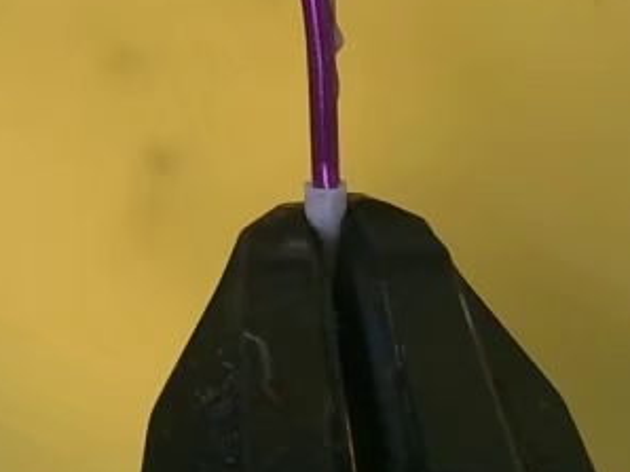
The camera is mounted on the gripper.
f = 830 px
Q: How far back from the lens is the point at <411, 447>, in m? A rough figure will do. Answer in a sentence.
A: In camera coordinates, the point at <411, 447> has a depth of 0.06 m.
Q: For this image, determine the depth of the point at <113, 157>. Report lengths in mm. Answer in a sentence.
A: The point at <113, 157> sits 159 mm from the camera.
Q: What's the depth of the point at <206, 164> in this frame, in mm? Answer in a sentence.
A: The point at <206, 164> sits 156 mm from the camera.
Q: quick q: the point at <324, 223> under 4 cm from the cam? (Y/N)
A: N.
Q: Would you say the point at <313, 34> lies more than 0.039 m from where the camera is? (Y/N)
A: Y.
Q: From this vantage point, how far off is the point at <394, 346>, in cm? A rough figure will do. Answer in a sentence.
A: Measured from the camera, the point at <394, 346> is 7 cm away.
